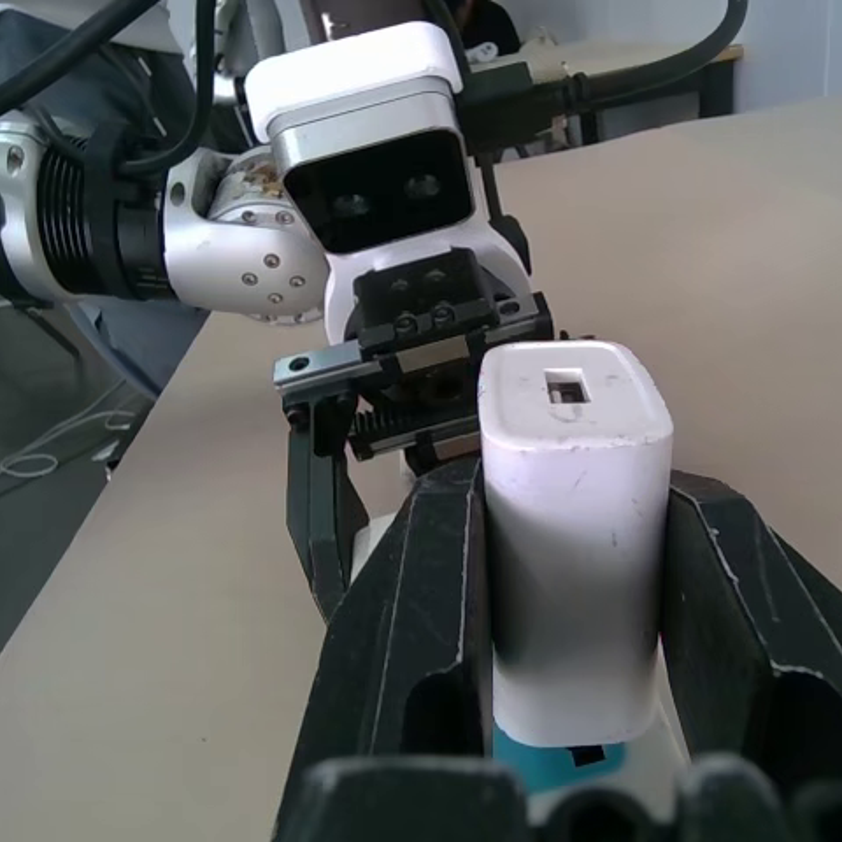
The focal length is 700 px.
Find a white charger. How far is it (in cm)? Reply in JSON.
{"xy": [576, 528], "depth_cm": 7.9}
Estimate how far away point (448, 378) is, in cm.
18.7
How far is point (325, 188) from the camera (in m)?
0.16
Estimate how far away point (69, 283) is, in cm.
25.4
